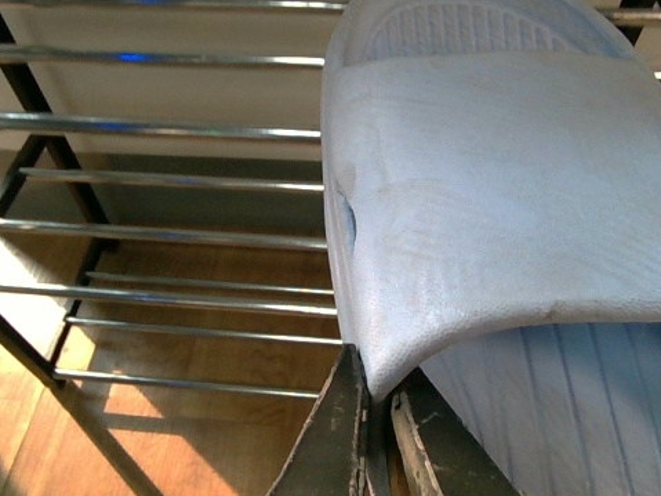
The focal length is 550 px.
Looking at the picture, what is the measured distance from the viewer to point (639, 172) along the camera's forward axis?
101 millimetres

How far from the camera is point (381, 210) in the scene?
0.315 ft

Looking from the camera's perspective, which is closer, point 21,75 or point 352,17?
point 352,17

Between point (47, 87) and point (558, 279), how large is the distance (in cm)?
56.0

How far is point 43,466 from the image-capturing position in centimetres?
55.6

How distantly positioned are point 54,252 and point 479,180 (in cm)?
72.2

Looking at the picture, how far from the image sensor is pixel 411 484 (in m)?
0.07

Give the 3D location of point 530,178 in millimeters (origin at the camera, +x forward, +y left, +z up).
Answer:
(97, -36, 12)

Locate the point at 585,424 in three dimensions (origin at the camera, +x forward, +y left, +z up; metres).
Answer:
(0.131, -0.061, -0.042)

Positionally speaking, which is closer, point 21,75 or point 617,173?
point 617,173

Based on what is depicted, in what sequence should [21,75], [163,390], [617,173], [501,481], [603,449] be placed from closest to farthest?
[501,481] < [617,173] < [603,449] < [21,75] < [163,390]

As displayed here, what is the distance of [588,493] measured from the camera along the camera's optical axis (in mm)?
122

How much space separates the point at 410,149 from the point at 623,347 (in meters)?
0.08

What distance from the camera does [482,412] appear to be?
13.3cm

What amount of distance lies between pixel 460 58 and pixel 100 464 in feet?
1.87

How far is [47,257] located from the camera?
70.3 centimetres

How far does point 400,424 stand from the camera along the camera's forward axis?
0.08 m

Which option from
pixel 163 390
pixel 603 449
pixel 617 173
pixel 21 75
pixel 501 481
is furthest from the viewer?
pixel 163 390

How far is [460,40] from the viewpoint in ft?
0.51

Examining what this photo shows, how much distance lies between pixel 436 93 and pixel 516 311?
0.06 m

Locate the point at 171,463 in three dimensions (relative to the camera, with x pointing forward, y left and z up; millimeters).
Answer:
(558, 161, -218)
